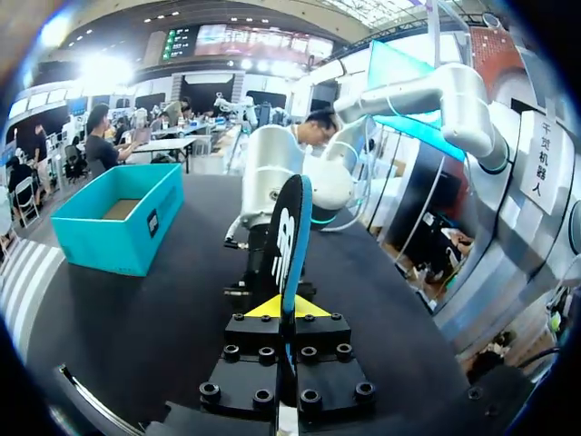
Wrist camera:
<question>Which sits further from the lens, the point at (184, 115) or the point at (249, 165)?</question>
<answer>The point at (184, 115).</answer>
<question>Please tell me the depth of the point at (298, 166) as seen from the camera.</question>
<answer>Approximately 12.7 in.</answer>
<question>please estimate depth for the point at (163, 122)</question>
<answer>Approximately 94.7 in.</answer>
